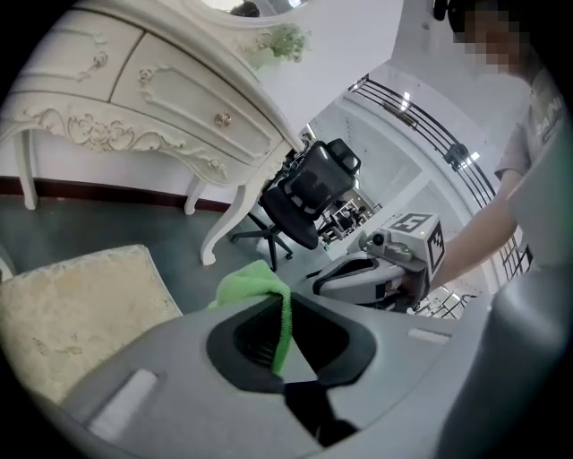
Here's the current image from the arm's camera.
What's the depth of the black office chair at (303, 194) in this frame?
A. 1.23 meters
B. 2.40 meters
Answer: A.
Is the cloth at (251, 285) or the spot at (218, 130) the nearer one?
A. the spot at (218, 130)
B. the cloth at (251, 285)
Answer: B.
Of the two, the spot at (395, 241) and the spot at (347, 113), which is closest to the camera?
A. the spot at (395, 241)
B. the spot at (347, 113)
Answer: A.
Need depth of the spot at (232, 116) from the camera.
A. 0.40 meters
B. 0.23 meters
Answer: B.
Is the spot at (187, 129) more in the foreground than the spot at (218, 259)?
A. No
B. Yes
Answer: B.
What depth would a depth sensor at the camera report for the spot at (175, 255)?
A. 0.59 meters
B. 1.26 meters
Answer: A.
